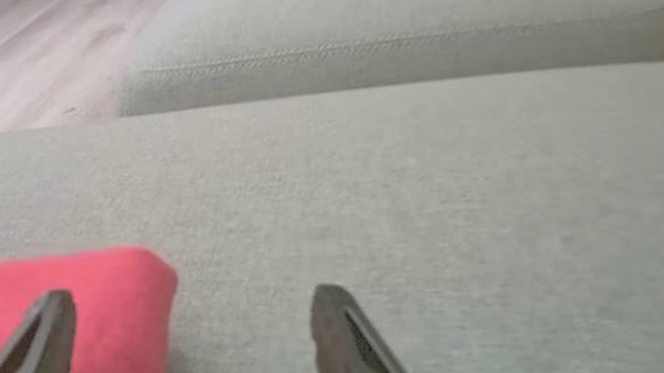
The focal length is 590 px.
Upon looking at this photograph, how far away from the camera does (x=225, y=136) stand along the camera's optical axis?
329 mm

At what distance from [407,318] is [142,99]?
0.470 m

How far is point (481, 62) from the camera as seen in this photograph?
0.572 meters

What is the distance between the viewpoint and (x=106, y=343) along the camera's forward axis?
138mm

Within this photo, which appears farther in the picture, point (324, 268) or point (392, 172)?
point (392, 172)

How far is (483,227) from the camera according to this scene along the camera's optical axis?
0.230 meters

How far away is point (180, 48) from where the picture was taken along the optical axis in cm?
60.2

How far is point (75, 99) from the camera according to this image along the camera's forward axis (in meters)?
1.475

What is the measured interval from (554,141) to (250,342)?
0.561 feet

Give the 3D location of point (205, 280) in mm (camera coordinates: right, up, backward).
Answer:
(-46, -34, -211)

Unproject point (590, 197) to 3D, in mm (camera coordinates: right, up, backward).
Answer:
(92, -5, -244)

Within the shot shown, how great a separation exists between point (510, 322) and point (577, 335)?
1.7 centimetres

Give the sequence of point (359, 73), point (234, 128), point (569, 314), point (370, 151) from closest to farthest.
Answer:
point (569, 314), point (370, 151), point (234, 128), point (359, 73)

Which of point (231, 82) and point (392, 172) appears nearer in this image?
point (392, 172)

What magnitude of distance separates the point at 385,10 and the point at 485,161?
1.177 ft

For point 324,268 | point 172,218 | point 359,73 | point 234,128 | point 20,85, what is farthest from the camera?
point 20,85

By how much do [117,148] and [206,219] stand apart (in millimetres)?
118

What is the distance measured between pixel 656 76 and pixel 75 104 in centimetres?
137.3

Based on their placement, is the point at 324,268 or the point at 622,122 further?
the point at 622,122

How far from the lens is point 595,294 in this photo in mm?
199

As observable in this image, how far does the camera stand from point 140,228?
0.244 metres

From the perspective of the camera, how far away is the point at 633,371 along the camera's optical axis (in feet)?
0.569

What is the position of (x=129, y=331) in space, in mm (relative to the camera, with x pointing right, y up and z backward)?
(-52, -38, -144)
